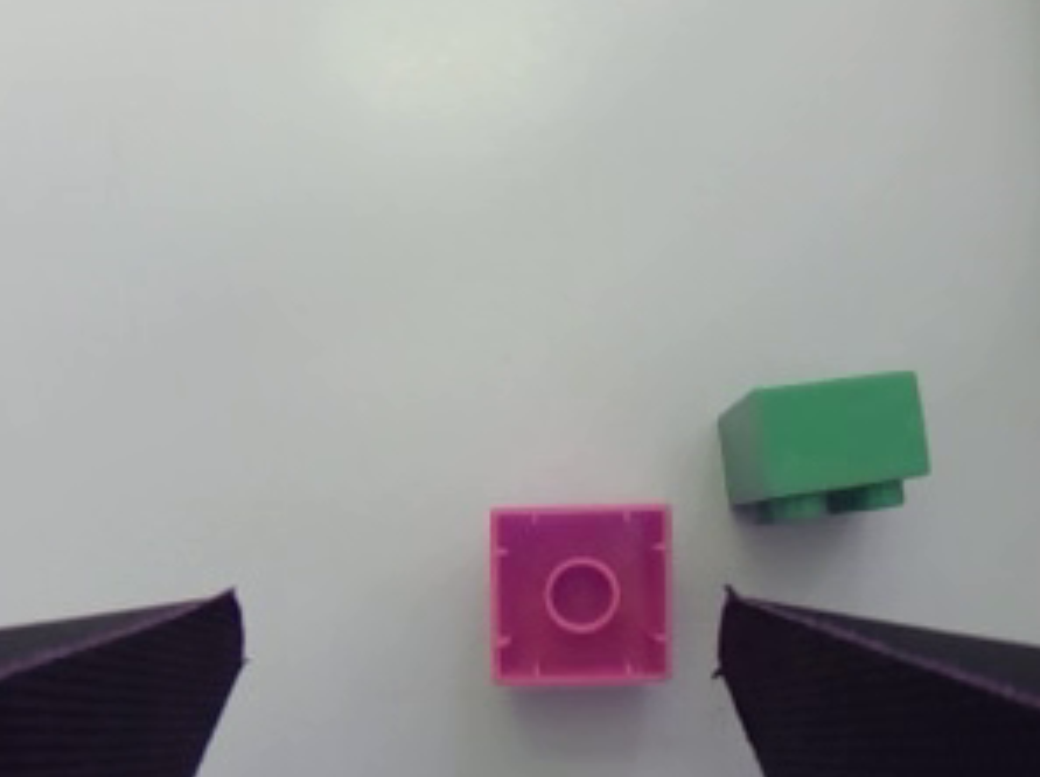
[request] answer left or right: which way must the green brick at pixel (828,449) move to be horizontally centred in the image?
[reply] left
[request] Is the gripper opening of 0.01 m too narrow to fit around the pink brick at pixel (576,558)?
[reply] yes
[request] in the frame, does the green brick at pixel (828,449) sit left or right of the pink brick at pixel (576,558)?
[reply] right
